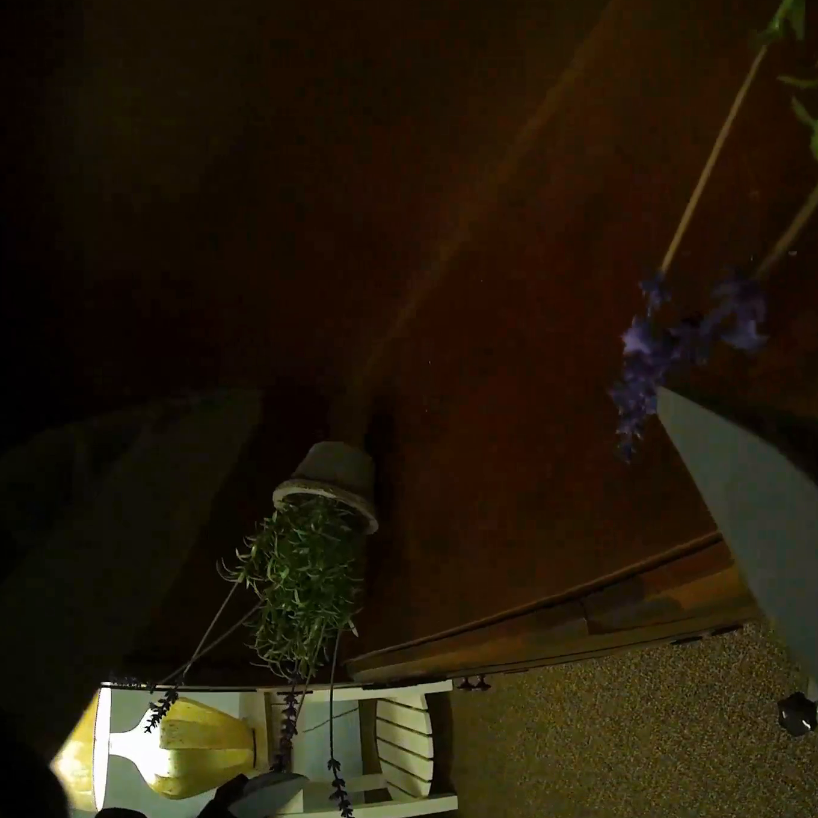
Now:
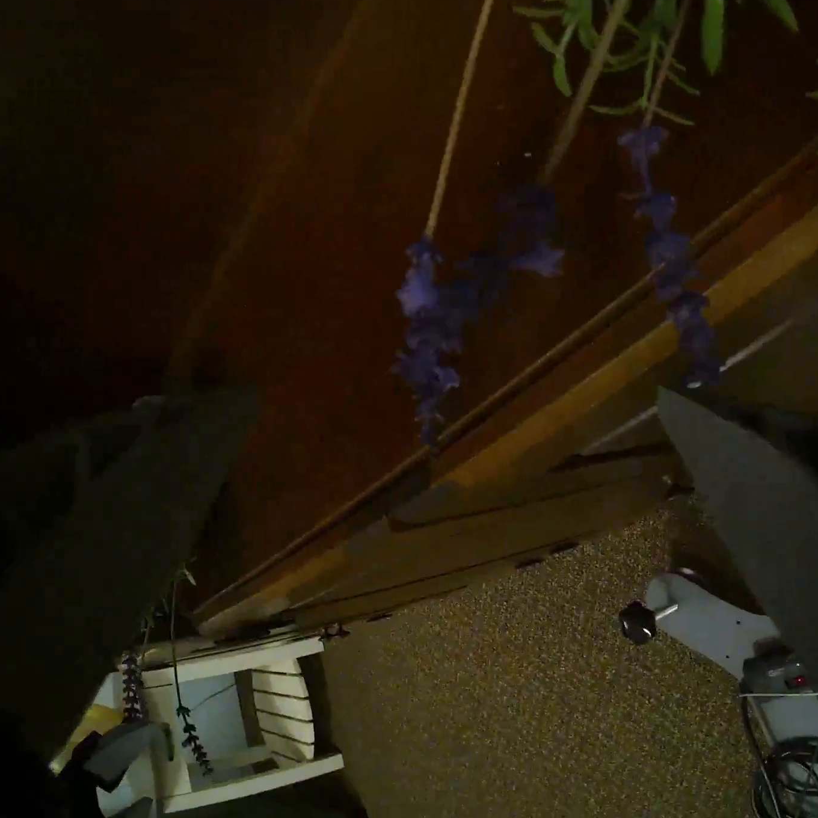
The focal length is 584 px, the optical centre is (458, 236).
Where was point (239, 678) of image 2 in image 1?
[363, 704]
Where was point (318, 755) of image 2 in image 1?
[434, 793]
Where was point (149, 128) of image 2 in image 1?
[350, 186]
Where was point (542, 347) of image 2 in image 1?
hidden
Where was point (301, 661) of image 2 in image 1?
[429, 697]
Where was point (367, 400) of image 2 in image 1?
[572, 493]
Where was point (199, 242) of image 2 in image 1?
[385, 293]
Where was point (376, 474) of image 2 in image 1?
[579, 574]
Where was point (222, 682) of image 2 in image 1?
[344, 706]
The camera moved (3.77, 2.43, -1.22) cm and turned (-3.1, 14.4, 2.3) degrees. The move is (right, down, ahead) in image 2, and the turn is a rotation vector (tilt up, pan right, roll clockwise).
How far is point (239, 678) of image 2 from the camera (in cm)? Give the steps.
Same point in image 1: (363, 704)
Lens distortion: too large to triangulate
Estimated depth ≈ 222.4 cm
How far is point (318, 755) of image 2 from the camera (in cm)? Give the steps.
Same point in image 1: (434, 793)
Lens distortion: too large to triangulate
Estimated depth ≈ 170.3 cm
